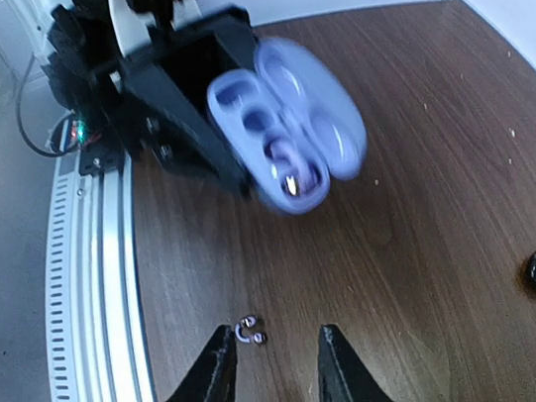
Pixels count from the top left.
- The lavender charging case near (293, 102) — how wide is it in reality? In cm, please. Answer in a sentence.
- I'd put it at 4.9 centimeters.
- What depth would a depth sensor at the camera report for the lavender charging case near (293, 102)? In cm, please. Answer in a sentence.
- The camera is 13.7 centimeters from the lavender charging case near (293, 102).
